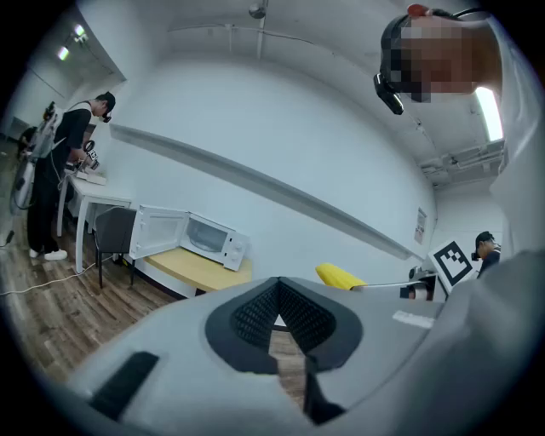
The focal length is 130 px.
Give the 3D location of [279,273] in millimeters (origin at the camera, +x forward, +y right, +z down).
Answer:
(1223, 52, 578)

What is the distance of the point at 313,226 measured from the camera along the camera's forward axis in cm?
130.5

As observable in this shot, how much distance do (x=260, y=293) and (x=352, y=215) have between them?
1391mm

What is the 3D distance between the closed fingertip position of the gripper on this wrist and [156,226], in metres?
0.72

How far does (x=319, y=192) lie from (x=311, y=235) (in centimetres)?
44.3

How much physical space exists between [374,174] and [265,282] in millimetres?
1805

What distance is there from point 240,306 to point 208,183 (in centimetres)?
131.9

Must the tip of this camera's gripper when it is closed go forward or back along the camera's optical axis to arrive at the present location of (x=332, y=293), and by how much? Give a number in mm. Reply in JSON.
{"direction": "back", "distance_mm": 33}

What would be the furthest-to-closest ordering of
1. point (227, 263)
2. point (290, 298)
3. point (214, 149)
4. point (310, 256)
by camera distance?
point (310, 256) → point (214, 149) → point (227, 263) → point (290, 298)

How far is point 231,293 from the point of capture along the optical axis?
78 mm

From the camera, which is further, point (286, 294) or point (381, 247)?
point (381, 247)

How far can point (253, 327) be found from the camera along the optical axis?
71mm

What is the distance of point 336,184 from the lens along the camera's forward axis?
3.921 ft

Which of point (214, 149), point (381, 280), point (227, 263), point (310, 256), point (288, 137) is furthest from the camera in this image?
point (381, 280)

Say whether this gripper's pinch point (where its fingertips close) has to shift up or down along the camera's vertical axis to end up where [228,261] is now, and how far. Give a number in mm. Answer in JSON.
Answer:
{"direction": "down", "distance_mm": 239}

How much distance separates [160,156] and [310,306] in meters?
1.80

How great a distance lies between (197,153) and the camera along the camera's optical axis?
3.757 ft

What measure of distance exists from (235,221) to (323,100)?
5.892 feet

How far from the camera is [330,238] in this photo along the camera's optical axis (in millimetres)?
1330

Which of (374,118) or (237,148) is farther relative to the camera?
(374,118)

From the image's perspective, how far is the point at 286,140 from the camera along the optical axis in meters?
1.13

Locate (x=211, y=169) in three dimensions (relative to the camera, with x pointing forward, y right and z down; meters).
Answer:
(1.171, -0.630, -0.465)

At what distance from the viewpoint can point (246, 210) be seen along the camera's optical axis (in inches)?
47.45

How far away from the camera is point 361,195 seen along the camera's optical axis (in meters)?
1.25

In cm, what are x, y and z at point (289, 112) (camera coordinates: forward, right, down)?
(115.3, 15.5, -110.8)

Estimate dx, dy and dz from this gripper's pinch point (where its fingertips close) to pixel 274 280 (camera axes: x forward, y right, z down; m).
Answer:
(-0.010, -0.008, 0.000)
